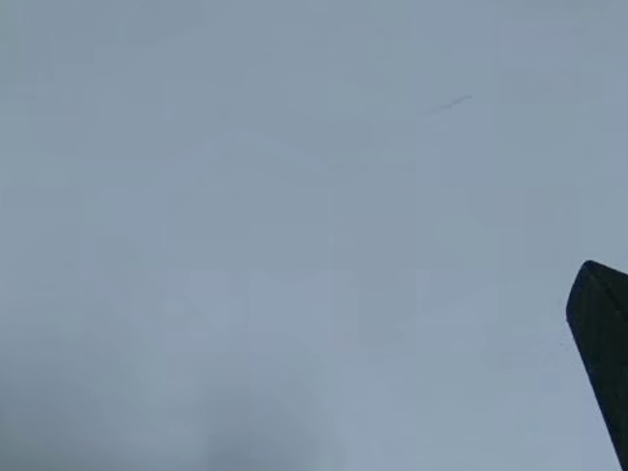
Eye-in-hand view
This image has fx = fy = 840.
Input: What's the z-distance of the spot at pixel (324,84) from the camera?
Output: about 35.5 cm
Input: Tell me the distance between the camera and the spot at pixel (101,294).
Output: about 29.9 cm
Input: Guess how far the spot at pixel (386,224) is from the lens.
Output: about 32.6 cm
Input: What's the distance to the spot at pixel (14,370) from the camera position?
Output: about 28.1 cm
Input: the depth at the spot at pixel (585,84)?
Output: about 36.7 cm
